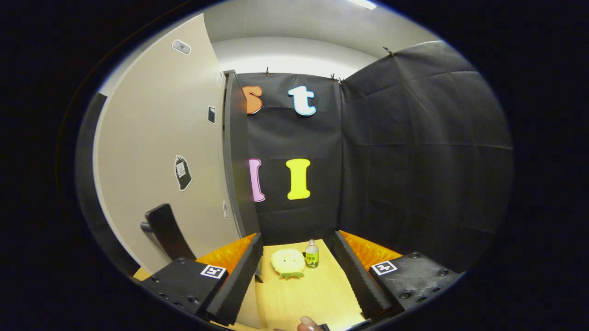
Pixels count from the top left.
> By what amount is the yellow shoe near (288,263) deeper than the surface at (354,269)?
486 mm.
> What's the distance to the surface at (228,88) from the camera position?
353 mm.
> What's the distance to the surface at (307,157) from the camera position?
991 mm.
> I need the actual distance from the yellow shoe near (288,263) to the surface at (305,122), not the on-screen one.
945 mm.
